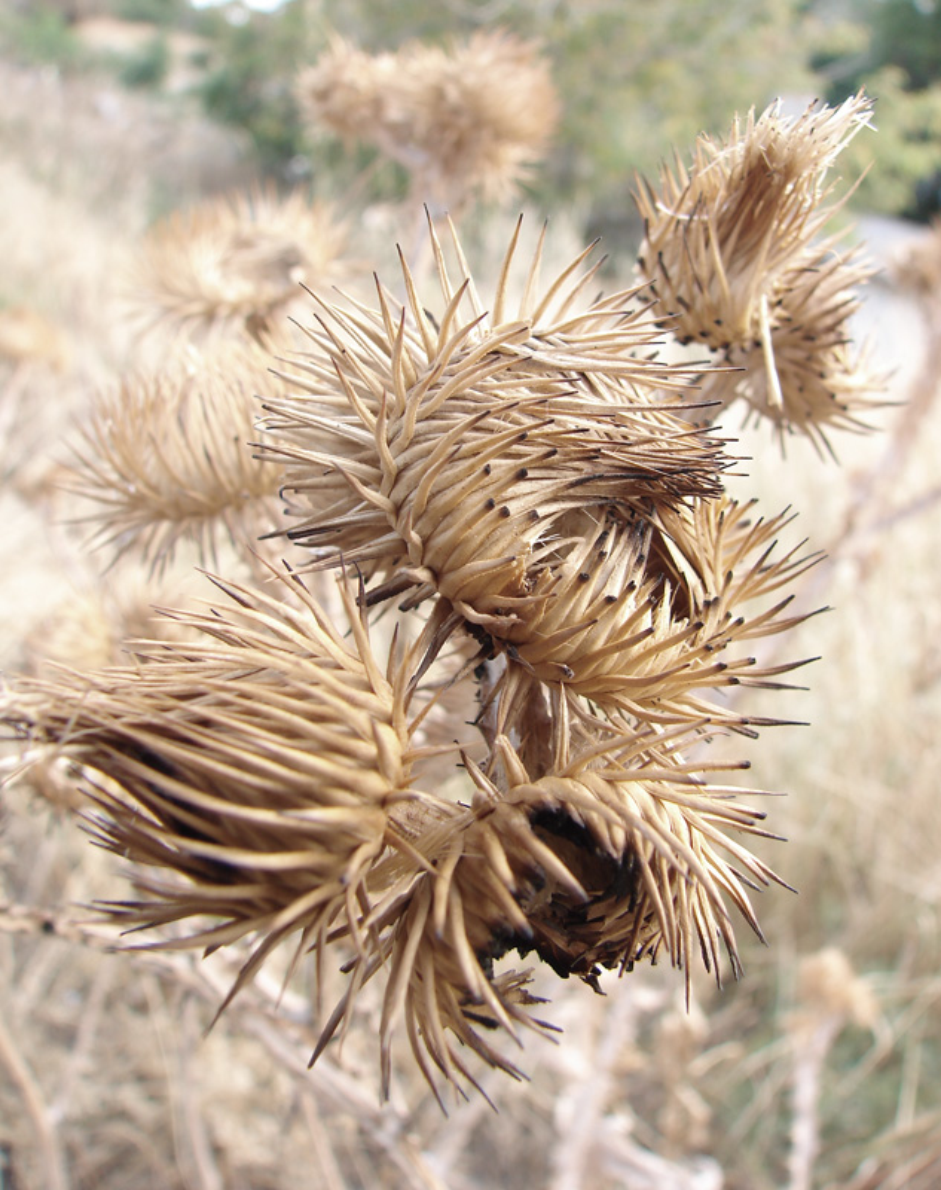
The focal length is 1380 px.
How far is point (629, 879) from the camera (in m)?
0.132
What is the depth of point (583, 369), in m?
0.149
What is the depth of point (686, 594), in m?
0.147
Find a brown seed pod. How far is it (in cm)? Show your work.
Position in the image: (480, 433)
Edges: (275, 455), (681, 384)
Size in the image = √((681 - 275)² + (455 - 384)²) = 412 px
Real size ≈ 4.4 cm
Depth = focal length · real size / size in the image = 1380 · 4.4 / 412 = 14.7 cm
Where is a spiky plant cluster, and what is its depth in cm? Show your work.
Position in the image: (763, 267)
Edges: (736, 121), (796, 430)
Size in the image = √((796 - 736)² + (430 - 121)²) = 315 px
Real size ≈ 3.9 cm
Depth = focal length · real size / size in the image = 1380 · 3.9 / 315 = 17.1 cm
